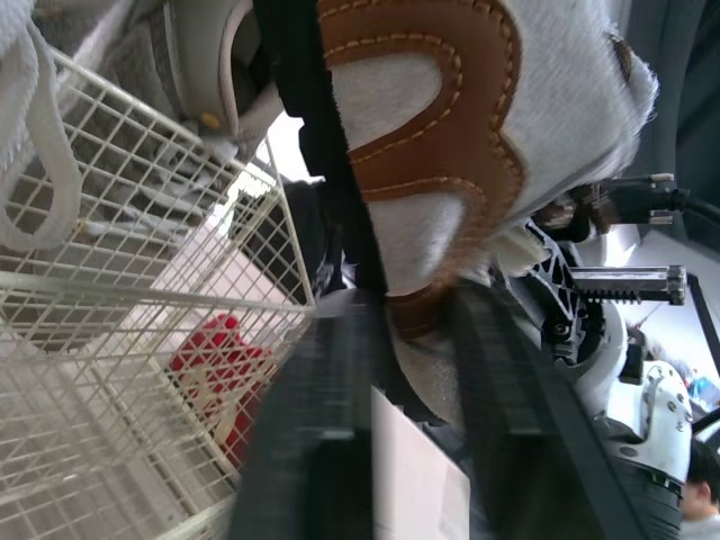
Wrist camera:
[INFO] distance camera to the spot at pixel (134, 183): 22cm.
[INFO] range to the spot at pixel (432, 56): 7cm.
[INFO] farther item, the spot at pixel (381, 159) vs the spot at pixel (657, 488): The spot at pixel (657, 488).
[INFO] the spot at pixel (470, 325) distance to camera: 8cm.
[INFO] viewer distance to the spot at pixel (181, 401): 35cm.
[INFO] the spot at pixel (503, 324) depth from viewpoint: 8cm.
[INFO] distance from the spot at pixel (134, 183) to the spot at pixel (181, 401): 20cm.
